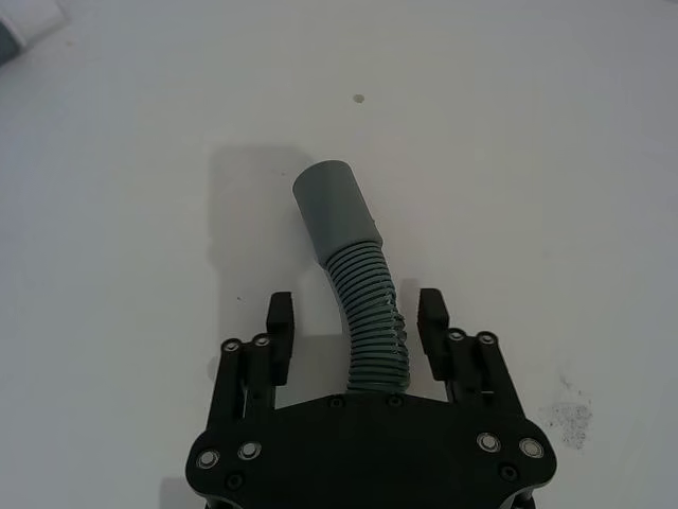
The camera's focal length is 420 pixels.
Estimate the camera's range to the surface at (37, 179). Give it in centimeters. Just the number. 18.2
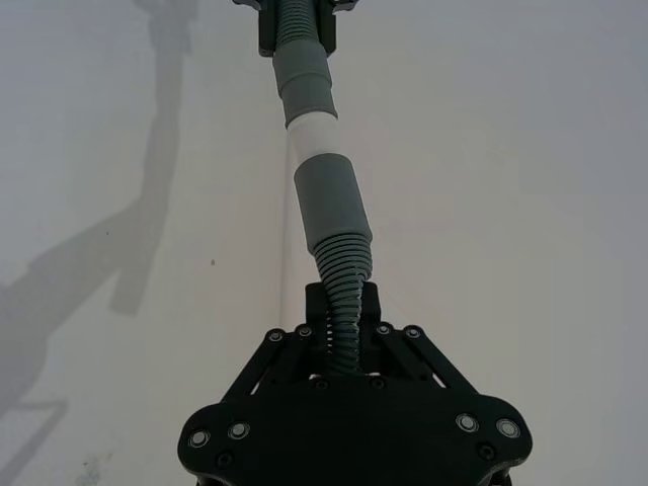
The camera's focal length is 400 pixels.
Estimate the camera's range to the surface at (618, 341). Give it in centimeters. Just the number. 38.2
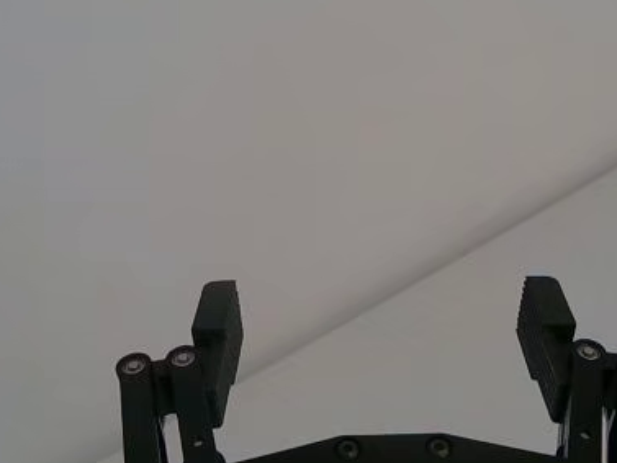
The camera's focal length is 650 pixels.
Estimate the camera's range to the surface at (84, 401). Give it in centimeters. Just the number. 37.2
